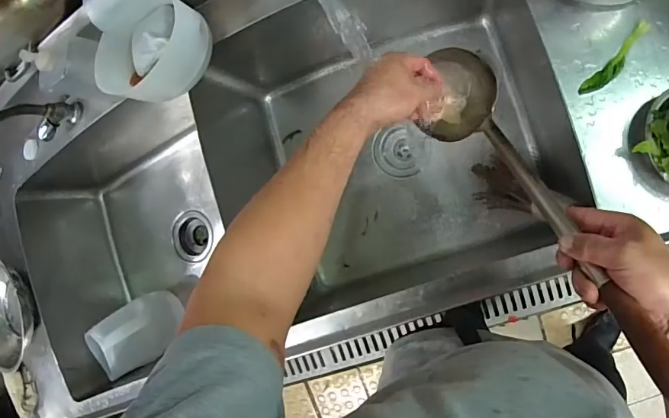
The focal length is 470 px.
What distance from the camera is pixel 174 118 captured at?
3.437 ft

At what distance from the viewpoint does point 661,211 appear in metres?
0.523

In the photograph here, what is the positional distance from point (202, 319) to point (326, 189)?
173mm

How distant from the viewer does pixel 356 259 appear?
3.226 ft

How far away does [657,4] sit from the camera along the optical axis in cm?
52.8

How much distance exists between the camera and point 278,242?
1.349 feet

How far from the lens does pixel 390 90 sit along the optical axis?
1.737 feet

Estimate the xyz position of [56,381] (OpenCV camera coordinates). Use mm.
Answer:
(-650, 324, 869)

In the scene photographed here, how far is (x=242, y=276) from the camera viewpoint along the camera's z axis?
0.390 m

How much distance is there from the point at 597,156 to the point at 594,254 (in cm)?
26.8

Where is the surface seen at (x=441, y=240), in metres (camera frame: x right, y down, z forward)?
(0.209, 0.061, 0.901)

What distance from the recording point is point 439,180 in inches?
37.01

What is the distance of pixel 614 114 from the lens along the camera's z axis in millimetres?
545

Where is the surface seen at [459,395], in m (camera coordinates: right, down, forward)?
(0.088, 0.135, 0.312)

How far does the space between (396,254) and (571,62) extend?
530 millimetres
